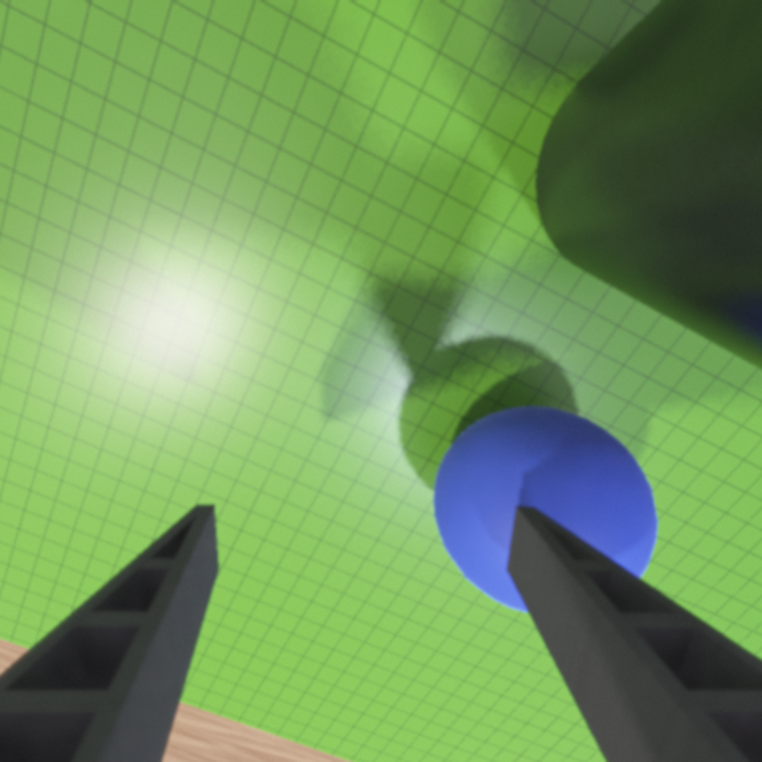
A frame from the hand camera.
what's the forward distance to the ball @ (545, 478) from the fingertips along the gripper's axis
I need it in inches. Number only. 0.3
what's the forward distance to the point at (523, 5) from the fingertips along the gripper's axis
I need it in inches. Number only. 2.0
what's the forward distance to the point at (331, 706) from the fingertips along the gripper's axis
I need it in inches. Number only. 2.5
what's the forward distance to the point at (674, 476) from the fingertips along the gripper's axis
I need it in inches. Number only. 2.1
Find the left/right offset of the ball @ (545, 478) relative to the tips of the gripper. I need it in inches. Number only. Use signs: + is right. 1.7
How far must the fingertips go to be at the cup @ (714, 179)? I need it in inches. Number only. 3.3
